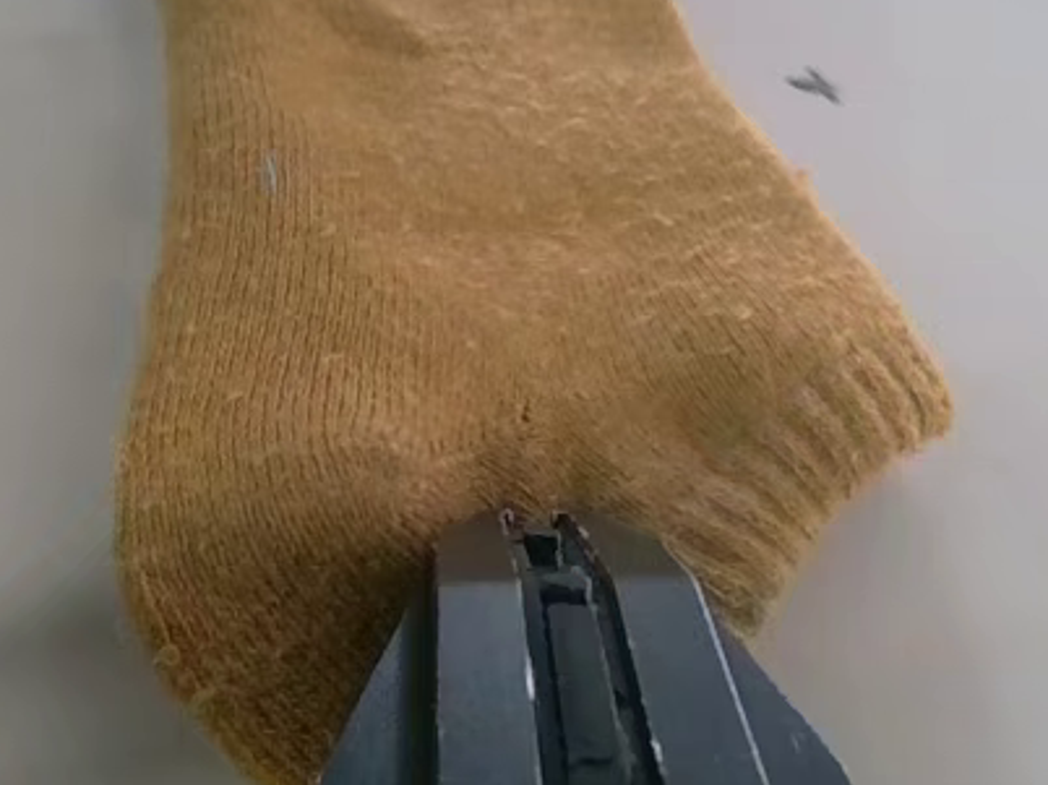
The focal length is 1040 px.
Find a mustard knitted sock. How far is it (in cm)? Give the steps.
Location: (491, 259)
Edge pixels: (149, 312), (898, 312)
Size in pixels = 898 - 149 = 749 px
Physical size ~ 8.2 cm
Depth = focal length * physical size / size in pixels = 1040 * 8.2 / 749 = 11.4 cm
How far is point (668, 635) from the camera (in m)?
0.071
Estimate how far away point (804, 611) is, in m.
0.105
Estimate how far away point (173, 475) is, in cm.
9.6
